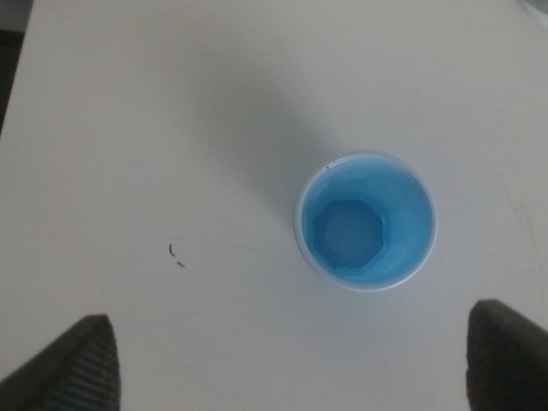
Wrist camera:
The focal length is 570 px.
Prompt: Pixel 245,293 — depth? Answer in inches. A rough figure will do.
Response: about 14 in

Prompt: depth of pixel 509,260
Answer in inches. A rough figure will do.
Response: about 14 in

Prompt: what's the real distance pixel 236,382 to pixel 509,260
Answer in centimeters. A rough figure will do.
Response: about 18 cm

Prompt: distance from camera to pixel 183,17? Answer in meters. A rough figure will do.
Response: about 0.39 m

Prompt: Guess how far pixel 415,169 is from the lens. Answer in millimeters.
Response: about 367 mm

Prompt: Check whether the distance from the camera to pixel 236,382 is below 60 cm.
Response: yes

